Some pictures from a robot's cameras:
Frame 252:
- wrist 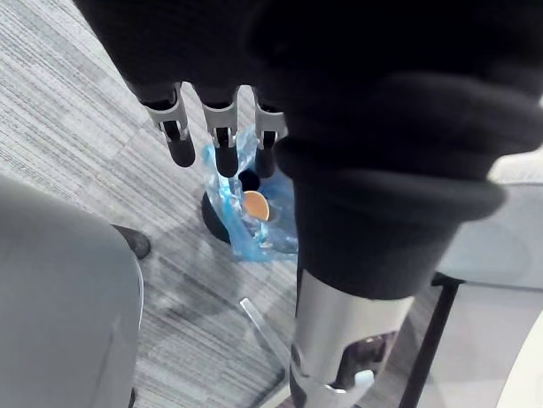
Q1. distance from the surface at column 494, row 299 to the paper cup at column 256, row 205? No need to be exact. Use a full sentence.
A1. Measured in 3D, the distance from the surface at column 494, row 299 to the paper cup at column 256, row 205 is 34 inches.

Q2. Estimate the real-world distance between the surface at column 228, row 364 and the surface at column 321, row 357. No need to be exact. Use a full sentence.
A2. Measured in 3D, the distance from the surface at column 228, row 364 to the surface at column 321, row 357 is 25 inches.

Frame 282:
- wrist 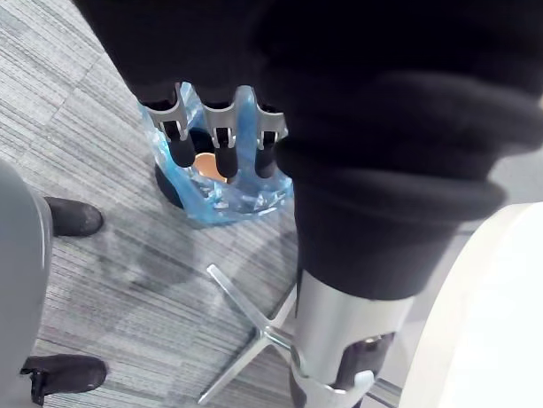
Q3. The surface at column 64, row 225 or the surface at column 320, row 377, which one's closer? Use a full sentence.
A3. In this photo, of the surface at column 320, row 377 and the surface at column 64, row 225, the one closer to the camera is the surface at column 320, row 377.

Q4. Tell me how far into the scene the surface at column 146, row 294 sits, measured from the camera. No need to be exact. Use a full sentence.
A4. The surface at column 146, row 294 has a depth from the camera of 23 inches.

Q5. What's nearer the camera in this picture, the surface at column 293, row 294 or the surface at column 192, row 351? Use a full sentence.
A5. Weighing the surface at column 293, row 294 against the surface at column 192, row 351 for camera distance, the nearer is the surface at column 192, row 351.

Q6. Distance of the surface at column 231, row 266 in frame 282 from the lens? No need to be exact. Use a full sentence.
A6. Relative to the camera, the surface at column 231, row 266 in frame 282 sits at a depth of 27 inches.

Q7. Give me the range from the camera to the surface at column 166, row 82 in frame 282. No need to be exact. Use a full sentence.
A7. The surface at column 166, row 82 in frame 282 appears at a camera distance of 3 inches.

